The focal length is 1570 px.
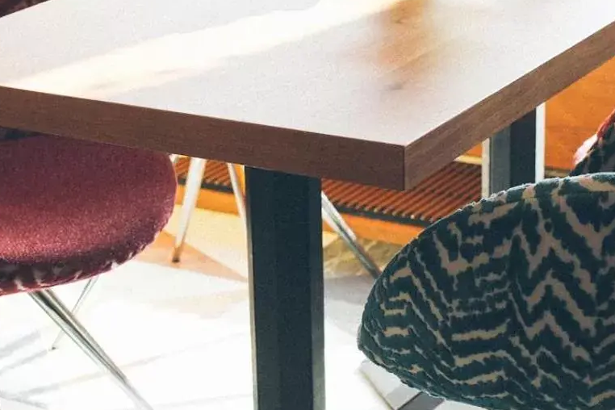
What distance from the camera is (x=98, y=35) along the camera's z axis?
6.52ft

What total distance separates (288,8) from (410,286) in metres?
0.53

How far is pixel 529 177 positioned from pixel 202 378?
0.69 metres

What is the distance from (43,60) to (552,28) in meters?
0.63

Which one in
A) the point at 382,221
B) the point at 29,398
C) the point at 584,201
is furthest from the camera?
the point at 382,221

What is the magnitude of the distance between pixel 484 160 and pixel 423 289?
3.48ft

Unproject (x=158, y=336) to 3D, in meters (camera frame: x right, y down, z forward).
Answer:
(-0.28, 0.25, 3.01)

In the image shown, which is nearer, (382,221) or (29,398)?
(29,398)

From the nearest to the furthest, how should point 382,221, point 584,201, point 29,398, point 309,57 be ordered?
point 584,201 → point 309,57 → point 29,398 → point 382,221

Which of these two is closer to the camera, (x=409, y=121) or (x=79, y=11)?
(x=409, y=121)

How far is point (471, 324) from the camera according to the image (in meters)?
1.67

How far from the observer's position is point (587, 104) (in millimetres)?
3331

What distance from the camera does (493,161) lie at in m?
2.65

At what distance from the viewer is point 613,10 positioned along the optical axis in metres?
2.05

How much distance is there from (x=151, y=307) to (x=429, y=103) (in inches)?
61.0

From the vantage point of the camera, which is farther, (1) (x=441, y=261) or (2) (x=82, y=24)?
(2) (x=82, y=24)

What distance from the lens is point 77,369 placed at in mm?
2876

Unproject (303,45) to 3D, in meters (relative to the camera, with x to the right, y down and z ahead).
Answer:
(0.00, -0.19, 1.91)

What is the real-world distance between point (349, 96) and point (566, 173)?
178 centimetres

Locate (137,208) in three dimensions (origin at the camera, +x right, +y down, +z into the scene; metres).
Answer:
(-0.24, 0.01, 2.26)

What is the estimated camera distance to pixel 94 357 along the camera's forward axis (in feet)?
8.06

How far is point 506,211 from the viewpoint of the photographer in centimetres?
161

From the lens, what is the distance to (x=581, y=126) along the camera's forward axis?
336 centimetres
